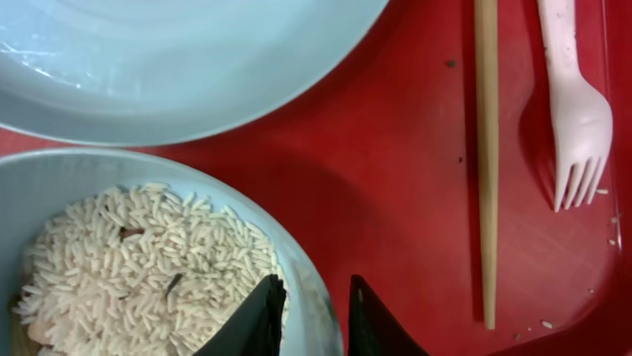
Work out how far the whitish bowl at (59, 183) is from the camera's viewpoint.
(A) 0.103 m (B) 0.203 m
(A) 0.103 m
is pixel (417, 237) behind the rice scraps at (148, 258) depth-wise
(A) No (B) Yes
(B) Yes
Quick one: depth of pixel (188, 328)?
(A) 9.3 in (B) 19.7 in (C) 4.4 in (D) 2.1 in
(C) 4.4 in
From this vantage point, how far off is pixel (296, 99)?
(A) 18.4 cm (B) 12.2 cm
(B) 12.2 cm
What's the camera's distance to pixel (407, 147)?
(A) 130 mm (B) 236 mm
(A) 130 mm
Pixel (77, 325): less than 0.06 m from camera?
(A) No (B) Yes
(A) No
